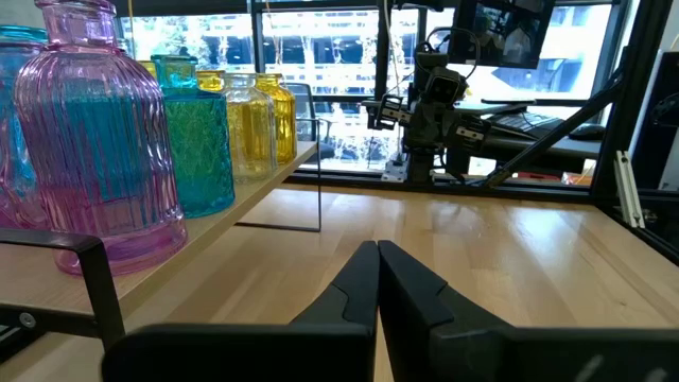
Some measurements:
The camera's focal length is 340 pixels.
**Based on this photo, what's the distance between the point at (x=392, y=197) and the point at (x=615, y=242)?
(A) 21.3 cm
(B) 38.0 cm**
B

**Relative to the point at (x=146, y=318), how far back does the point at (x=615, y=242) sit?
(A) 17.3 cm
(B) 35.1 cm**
A

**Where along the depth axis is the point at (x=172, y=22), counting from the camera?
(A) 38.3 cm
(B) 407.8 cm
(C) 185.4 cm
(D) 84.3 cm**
C

